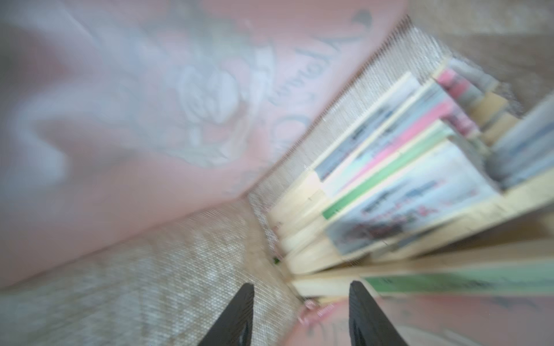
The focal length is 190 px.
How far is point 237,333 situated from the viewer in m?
0.066

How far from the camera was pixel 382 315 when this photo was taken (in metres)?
0.068

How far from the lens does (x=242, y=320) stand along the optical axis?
7.1 cm

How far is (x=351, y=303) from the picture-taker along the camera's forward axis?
0.085 meters
